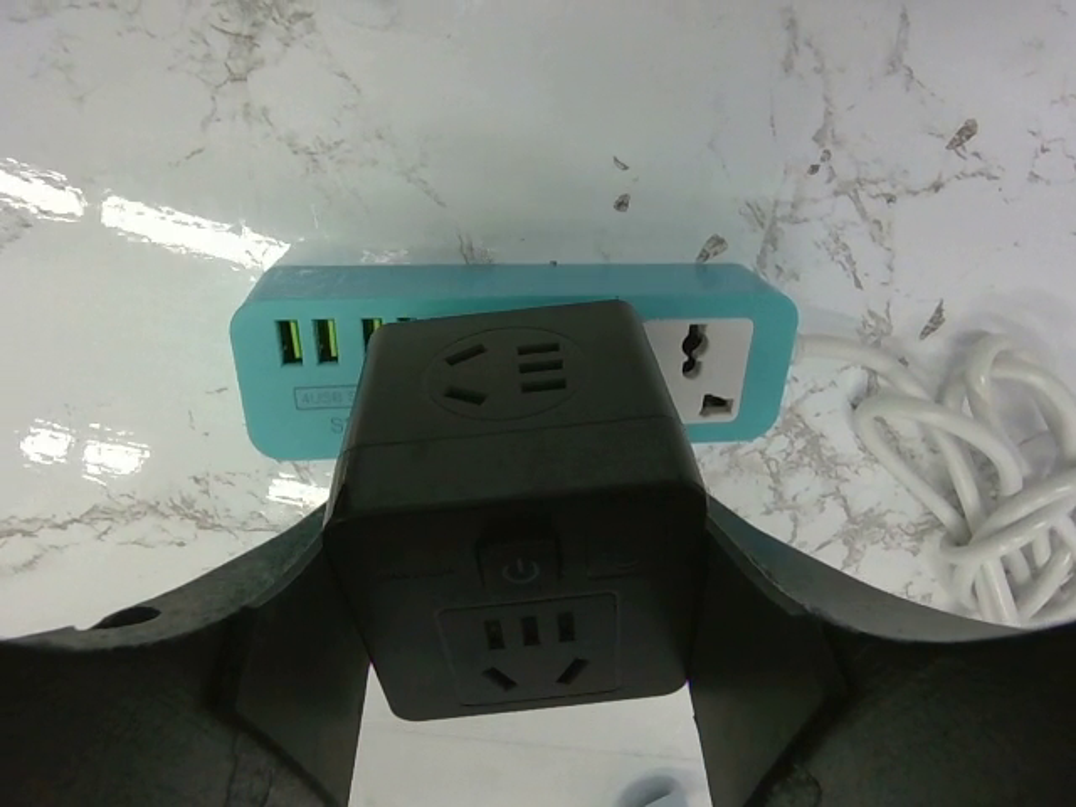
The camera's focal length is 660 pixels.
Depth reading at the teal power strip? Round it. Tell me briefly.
Depth: 7 inches.
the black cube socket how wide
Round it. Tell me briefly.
Something like 2 inches.
